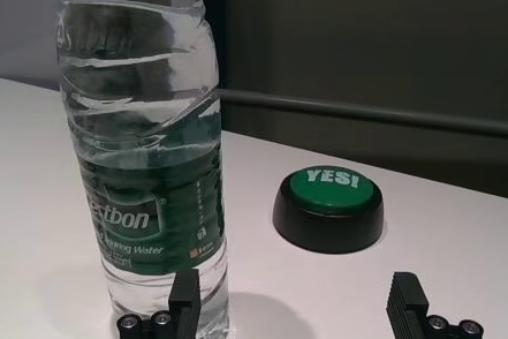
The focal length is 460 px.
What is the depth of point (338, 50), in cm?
78.7
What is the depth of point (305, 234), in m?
0.32
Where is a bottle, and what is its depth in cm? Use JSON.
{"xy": [138, 73], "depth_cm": 14.7}
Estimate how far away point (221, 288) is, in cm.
22.8
